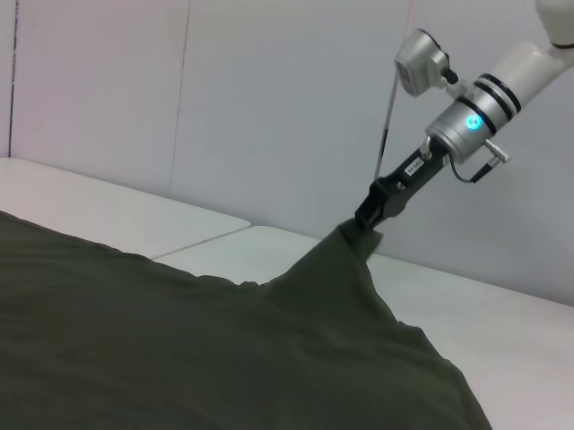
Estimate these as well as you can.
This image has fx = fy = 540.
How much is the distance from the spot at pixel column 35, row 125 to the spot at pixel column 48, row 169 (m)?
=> 0.092 meters
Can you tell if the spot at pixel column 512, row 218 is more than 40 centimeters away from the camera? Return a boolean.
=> true
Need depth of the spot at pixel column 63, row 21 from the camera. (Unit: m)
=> 0.961 meters
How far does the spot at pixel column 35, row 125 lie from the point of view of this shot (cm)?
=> 102.4 centimeters
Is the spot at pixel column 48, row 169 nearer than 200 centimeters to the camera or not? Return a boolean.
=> true
